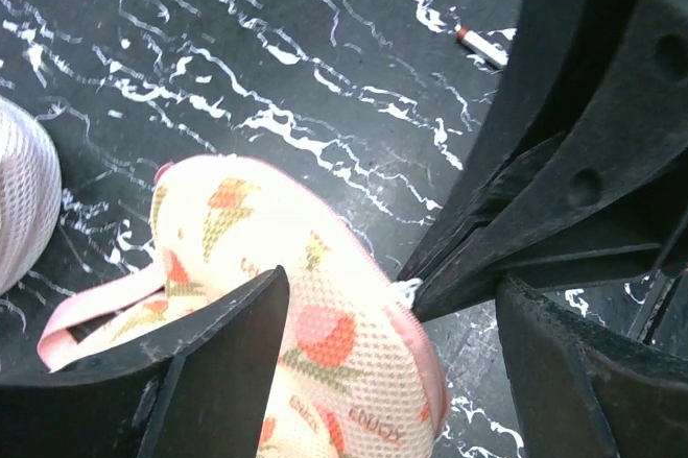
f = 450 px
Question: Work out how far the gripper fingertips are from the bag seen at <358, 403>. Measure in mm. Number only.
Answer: 43

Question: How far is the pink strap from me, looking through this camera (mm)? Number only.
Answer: 295

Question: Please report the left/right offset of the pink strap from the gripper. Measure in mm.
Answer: left by 183

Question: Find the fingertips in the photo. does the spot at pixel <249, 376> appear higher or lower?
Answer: lower

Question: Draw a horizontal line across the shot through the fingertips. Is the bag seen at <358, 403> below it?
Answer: yes

